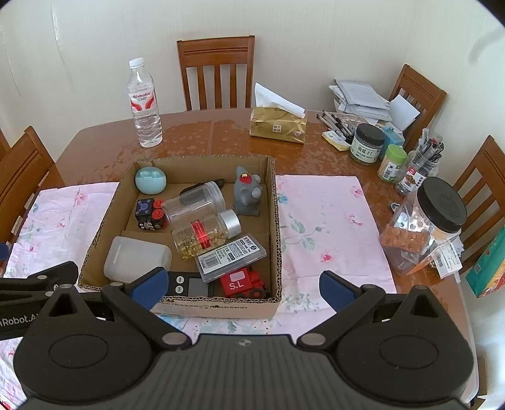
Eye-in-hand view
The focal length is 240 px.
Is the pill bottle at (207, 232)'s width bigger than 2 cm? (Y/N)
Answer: Y.
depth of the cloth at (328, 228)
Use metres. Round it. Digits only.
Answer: 0.38
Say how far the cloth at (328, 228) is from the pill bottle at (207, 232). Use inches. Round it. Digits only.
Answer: 8
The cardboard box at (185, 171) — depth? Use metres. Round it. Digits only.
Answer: 0.41
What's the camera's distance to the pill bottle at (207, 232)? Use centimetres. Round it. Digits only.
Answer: 30
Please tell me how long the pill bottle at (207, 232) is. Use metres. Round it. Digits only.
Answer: 0.09
